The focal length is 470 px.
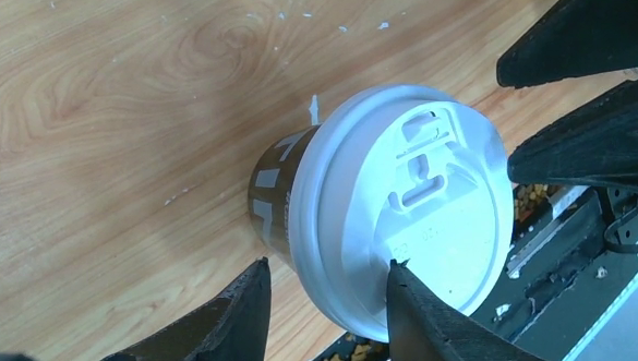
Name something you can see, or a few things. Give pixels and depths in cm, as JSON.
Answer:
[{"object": "smooth white plastic lid", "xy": [408, 213], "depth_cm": 15.1}]

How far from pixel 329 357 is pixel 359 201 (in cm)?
17.9

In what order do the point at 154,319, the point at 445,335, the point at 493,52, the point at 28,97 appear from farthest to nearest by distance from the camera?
the point at 493,52, the point at 154,319, the point at 28,97, the point at 445,335

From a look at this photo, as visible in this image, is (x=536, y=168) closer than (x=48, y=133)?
Yes

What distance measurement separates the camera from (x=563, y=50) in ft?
0.516

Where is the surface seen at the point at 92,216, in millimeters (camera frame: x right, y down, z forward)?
(-98, 16, 205)

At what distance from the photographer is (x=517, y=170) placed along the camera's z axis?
0.494ft

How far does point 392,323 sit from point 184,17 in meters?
0.166

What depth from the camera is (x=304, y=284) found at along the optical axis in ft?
0.477

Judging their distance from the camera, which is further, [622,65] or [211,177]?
[211,177]

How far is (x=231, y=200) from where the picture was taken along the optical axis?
23.2cm

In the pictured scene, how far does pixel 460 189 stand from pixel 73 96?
0.159 m

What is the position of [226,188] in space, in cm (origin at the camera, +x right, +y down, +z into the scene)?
(-4.5, 0.4, 23.1)

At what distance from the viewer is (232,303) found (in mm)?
104

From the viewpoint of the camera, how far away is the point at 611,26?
0.146 metres

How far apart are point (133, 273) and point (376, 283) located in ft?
0.407

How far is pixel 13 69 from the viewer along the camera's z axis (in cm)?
19.0

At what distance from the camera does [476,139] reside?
158 millimetres
